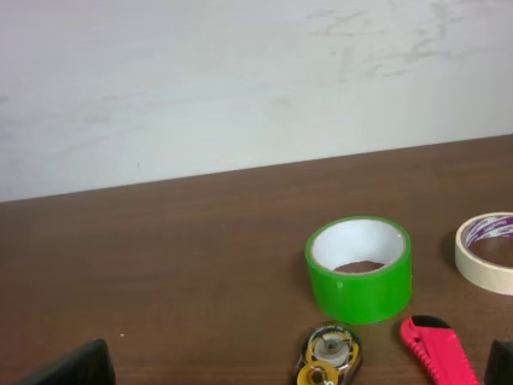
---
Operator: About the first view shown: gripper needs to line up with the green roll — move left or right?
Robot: right
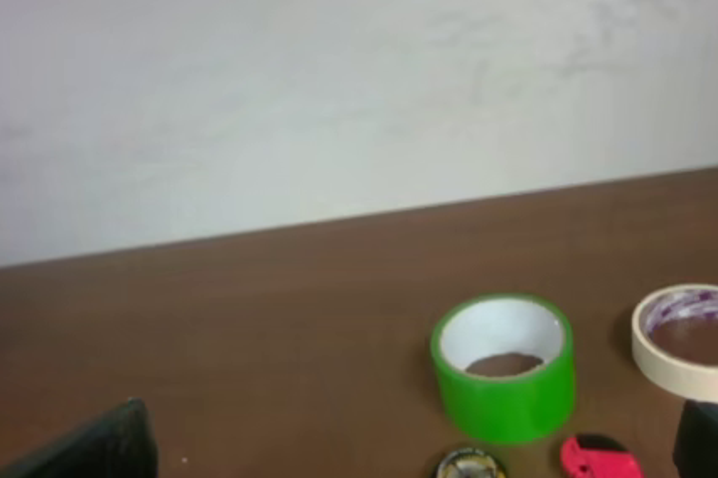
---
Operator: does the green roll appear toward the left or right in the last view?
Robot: right
